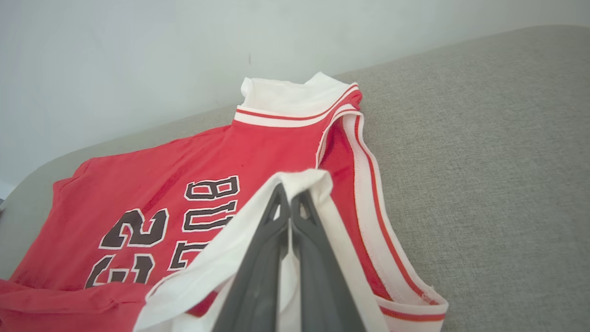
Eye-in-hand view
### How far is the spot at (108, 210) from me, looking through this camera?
That's 275 mm.

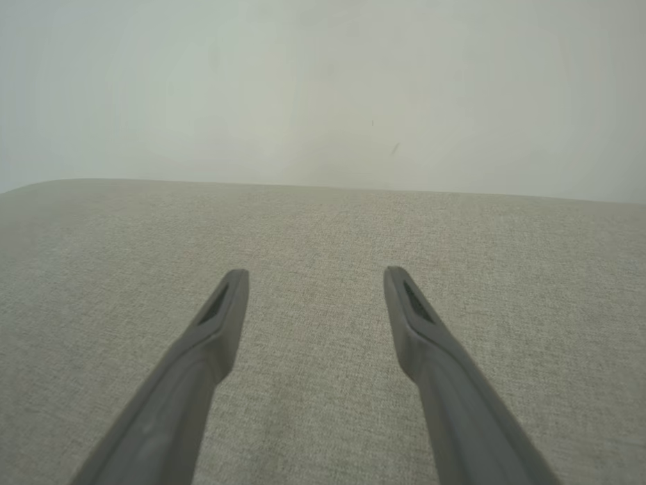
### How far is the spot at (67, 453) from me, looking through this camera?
That's 130 mm.

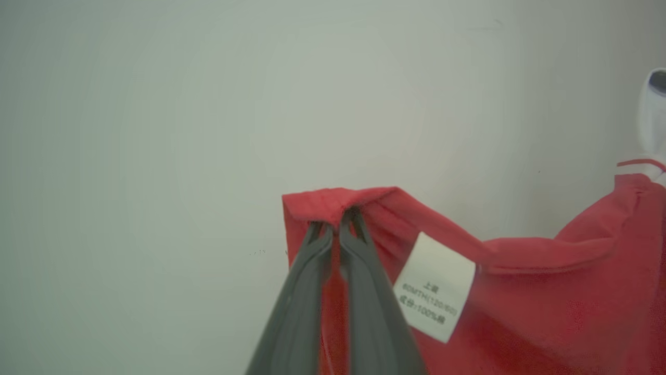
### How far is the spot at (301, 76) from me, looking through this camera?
That's 415 mm.

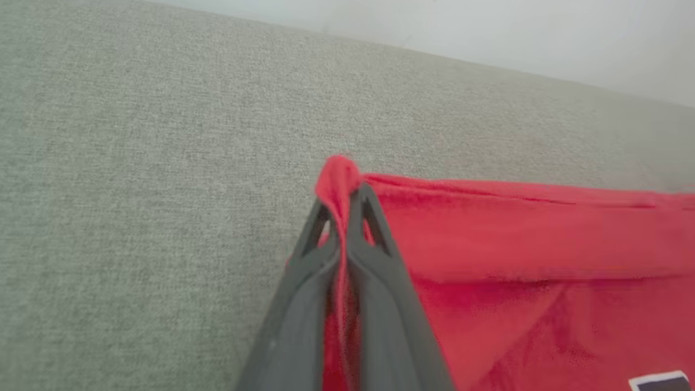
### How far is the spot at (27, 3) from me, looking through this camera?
That's 220 mm.

